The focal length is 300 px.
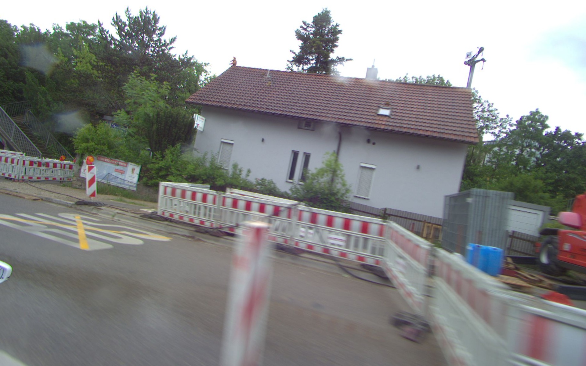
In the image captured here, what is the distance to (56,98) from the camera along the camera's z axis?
2152 centimetres

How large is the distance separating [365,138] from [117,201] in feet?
35.5

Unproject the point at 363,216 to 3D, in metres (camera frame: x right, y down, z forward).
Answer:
(2.81, 0.98, 12.27)

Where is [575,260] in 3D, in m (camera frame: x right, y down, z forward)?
(7.28, 1.72, 7.80)

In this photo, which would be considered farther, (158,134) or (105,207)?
(158,134)

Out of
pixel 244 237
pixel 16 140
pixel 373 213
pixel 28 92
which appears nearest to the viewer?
pixel 244 237

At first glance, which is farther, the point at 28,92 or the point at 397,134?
the point at 28,92

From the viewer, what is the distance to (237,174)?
13.9m

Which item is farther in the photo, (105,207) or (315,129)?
(315,129)

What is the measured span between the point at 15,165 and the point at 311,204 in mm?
13823

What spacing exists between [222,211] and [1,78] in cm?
2498

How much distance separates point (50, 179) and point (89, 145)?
3631 millimetres

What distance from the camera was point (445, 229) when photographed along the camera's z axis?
11.0 m

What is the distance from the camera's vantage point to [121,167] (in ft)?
46.7

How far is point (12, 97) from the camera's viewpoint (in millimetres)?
22364

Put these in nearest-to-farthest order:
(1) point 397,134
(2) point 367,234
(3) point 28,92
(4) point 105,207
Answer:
1. (2) point 367,234
2. (4) point 105,207
3. (1) point 397,134
4. (3) point 28,92

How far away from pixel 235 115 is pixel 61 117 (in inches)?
528

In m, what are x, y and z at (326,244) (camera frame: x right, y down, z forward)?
(0.79, 1.25, 7.42)

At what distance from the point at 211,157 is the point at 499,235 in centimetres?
1301

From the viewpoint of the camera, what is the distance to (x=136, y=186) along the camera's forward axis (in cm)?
1406

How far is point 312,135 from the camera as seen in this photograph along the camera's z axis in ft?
47.5

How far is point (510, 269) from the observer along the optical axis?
919cm

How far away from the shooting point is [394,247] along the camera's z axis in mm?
5812
